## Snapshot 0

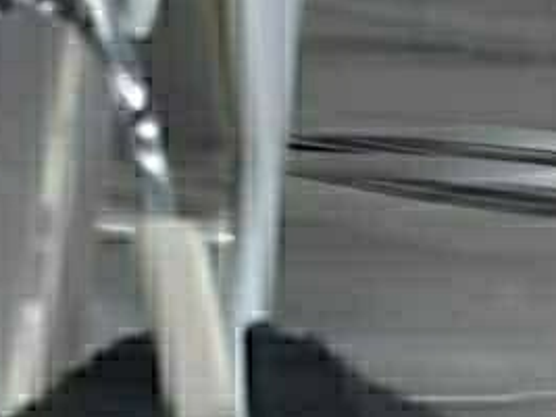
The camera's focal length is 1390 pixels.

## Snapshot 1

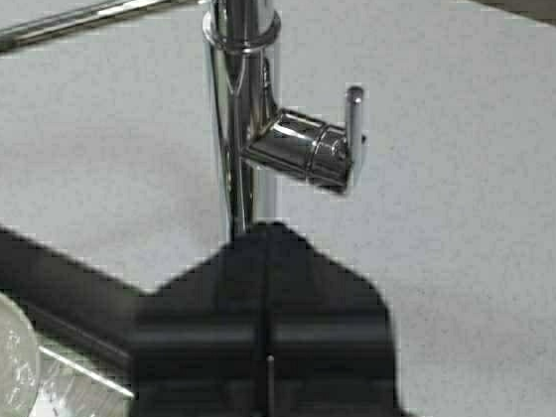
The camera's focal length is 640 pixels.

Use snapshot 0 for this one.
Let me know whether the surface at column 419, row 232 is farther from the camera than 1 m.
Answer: Yes
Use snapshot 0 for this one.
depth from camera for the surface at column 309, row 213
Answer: 1.89 m
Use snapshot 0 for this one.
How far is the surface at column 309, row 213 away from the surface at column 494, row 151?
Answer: 0.26 m
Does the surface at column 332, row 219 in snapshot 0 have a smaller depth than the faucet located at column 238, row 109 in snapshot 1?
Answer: No
